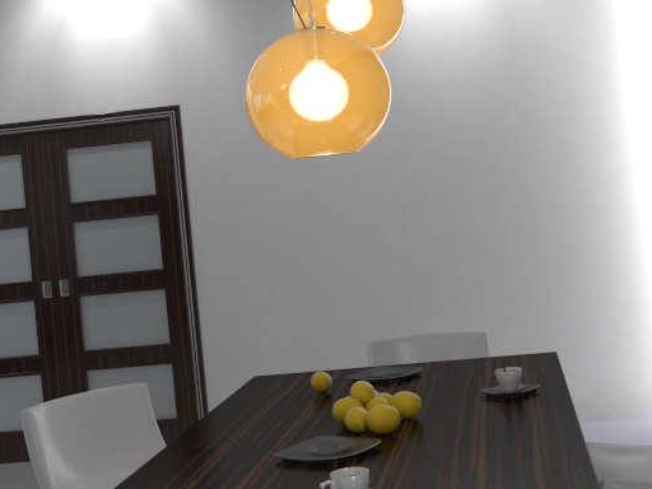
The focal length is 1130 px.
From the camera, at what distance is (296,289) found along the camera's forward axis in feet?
22.1

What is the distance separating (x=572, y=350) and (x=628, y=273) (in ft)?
1.80

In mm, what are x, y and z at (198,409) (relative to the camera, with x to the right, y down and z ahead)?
(-759, 976, 6850)

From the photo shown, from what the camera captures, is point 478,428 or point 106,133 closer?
point 478,428

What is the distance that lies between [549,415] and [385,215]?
3.64m

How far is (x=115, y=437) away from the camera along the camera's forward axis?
4.20m

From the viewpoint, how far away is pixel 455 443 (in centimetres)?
284

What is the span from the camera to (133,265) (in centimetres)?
691

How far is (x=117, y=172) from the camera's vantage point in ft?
22.6

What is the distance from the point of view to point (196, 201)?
679 centimetres

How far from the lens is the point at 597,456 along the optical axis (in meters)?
3.72

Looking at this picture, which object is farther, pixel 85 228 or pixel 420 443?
pixel 85 228

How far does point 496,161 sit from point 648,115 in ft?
2.98

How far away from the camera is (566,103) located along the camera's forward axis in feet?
21.1

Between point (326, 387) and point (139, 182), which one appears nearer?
point (326, 387)

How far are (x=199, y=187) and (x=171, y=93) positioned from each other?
23.3 inches

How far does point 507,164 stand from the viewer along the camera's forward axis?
21.3 feet

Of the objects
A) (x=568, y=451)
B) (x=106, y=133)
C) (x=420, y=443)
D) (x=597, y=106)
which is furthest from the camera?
(x=106, y=133)

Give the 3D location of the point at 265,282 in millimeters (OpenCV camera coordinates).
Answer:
(-357, 220, 6753)

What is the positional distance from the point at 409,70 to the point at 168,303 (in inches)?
78.9

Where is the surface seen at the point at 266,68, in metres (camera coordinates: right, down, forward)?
(-0.14, -0.41, 2.63)

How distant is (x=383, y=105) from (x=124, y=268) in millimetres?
4486

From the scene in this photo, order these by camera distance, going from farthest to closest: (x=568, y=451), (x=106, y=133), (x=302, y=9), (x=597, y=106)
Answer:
(x=106, y=133), (x=597, y=106), (x=302, y=9), (x=568, y=451)
